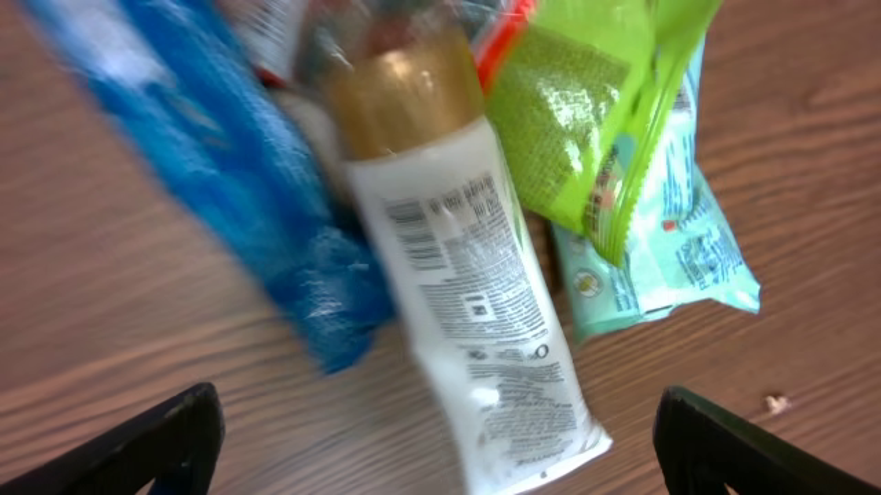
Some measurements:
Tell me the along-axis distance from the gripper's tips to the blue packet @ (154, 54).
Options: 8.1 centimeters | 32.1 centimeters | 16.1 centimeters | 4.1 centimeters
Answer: 8.1 centimeters
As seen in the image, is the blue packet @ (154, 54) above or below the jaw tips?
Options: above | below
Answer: above
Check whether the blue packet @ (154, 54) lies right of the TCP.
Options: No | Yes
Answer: No
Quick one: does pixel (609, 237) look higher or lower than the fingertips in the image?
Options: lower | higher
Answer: higher
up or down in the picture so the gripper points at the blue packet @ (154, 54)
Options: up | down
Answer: up
